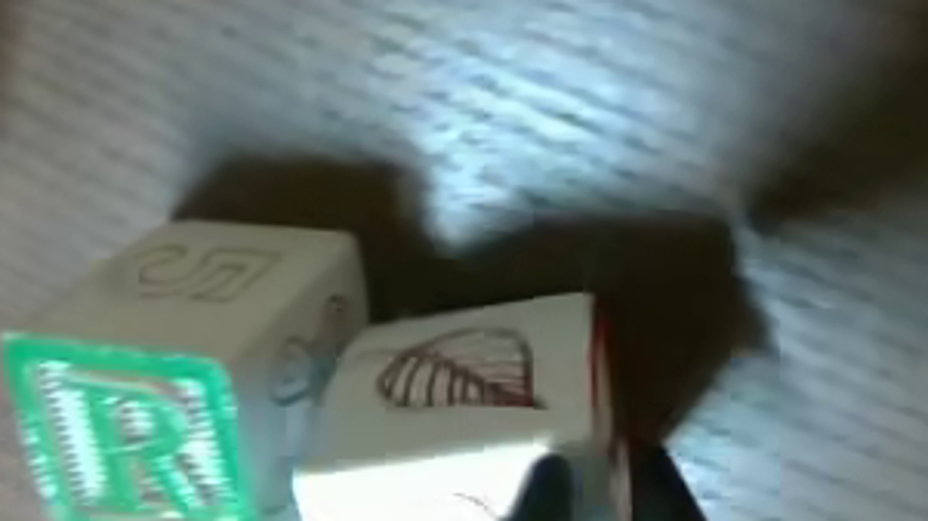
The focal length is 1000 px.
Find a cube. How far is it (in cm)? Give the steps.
Pixel: (168, 374)
Edges: (7, 369), (318, 397)
Apparent span = sqrt((318 - 7)^2 + (397 - 369)^2) = 312 px
True span: about 3.5 cm
Depth = focal length * true span / apparent span = 1000 * 3.5 / 312 = 11.2 cm
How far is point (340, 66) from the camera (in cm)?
12.0
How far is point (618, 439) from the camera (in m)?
0.114
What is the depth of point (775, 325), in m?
0.117
